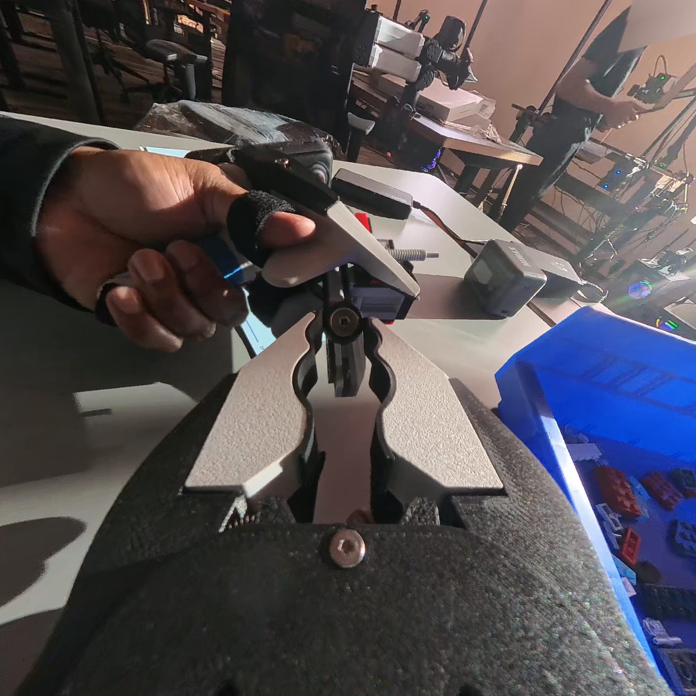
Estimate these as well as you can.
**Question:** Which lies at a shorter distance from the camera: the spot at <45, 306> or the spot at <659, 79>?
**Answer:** spot at <45, 306>

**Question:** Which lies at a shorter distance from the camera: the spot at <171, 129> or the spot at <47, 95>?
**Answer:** spot at <171, 129>

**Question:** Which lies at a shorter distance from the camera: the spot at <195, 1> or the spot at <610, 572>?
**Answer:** spot at <610, 572>

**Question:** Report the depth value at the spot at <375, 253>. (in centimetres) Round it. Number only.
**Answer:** 15

